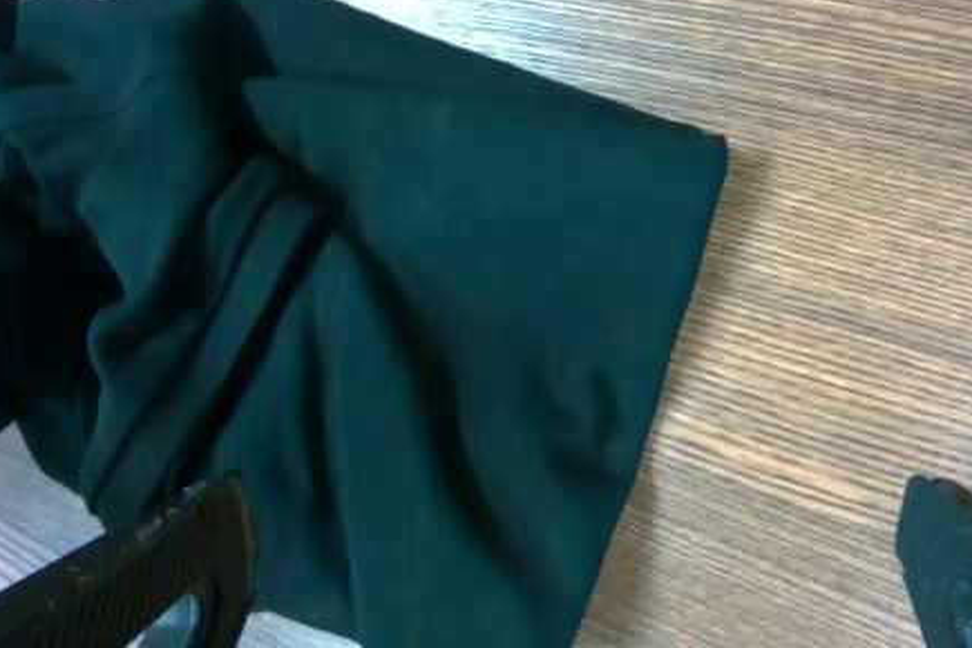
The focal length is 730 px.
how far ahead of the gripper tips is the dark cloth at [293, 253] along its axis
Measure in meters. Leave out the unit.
0.140
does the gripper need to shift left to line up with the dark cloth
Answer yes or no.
Yes
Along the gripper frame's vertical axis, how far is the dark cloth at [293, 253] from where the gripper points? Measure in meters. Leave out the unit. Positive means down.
0.030
